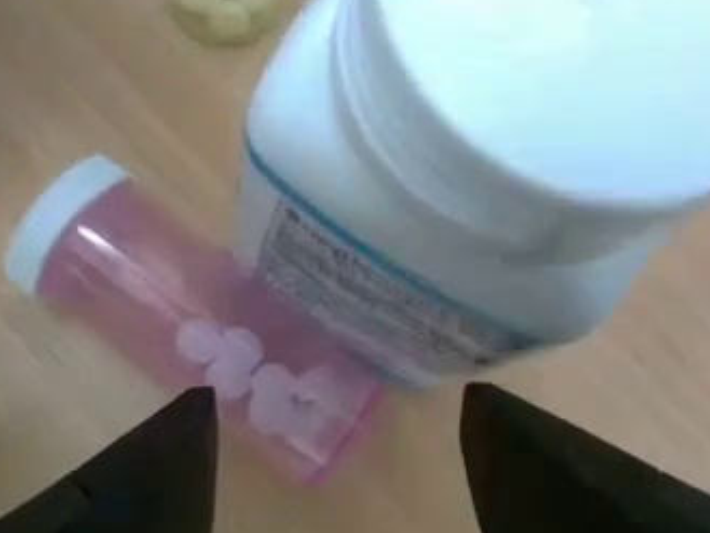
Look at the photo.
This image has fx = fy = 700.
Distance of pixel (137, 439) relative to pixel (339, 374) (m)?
0.043 m.
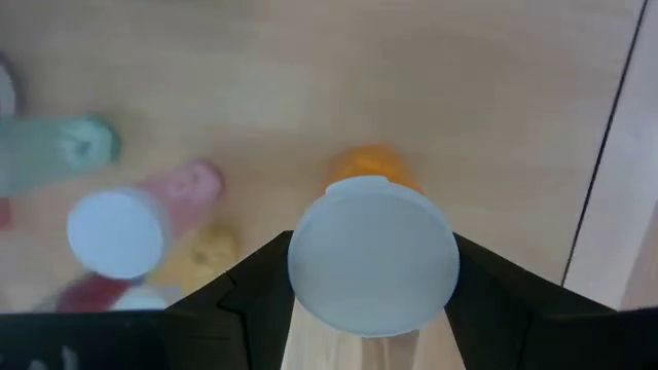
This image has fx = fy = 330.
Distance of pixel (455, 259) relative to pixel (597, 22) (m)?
0.126 m.
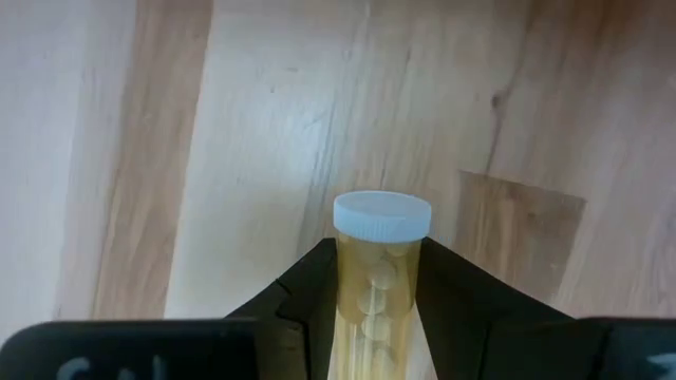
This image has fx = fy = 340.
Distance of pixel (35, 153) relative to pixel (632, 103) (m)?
0.200 m.
